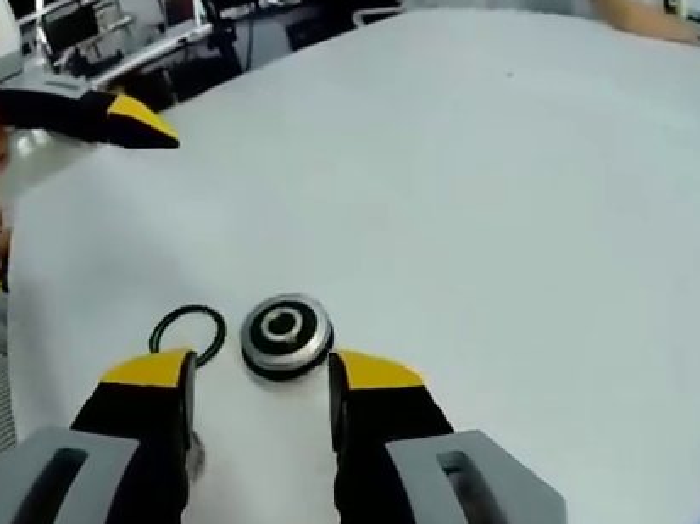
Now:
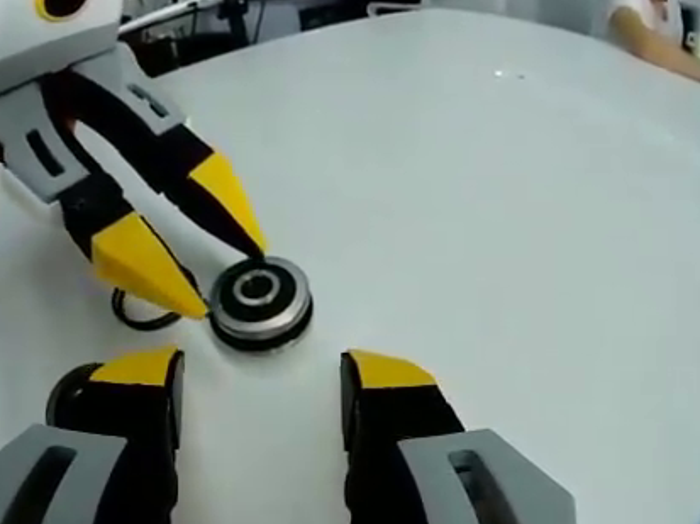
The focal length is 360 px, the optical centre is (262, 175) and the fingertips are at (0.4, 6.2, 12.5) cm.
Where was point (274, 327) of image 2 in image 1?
[300, 358]
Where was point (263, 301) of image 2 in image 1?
[288, 336]
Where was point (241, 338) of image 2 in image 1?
[270, 369]
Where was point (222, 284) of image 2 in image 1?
[251, 322]
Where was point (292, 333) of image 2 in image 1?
[315, 361]
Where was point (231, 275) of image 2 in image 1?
[258, 314]
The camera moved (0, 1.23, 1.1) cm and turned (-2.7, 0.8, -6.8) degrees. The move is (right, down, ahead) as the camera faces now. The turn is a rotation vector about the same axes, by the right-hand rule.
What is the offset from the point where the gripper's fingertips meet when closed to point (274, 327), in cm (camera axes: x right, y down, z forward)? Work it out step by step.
Match in image 1: (300, 358)
Lens distortion: too large to triangulate
Estimated depth ≈ 12.8 cm
Right of the camera ≈ 0.5 cm
Down from the camera ≈ 5.8 cm
From the fingertips = (right, down, depth) - fingertips = (0.5, 5.8, 12.8) - (0.4, 6.2, 12.5) = (0.1, -0.4, 0.3) cm
Would the fingertips close on that exact spot? yes
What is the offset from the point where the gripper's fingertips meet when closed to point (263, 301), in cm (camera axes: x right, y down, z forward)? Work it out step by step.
Match in image 1: (288, 336)
Lens distortion: too large to triangulate
Estimated depth ≈ 13.6 cm
Right of the camera ≈ 0.1 cm
Down from the camera ≈ 4.9 cm
From the fingertips = (right, down, depth) - fingertips = (0.1, 4.9, 13.6) - (0.4, 6.2, 12.5) = (-0.3, -1.3, 1.1) cm
Would the fingertips close on that exact spot? maybe
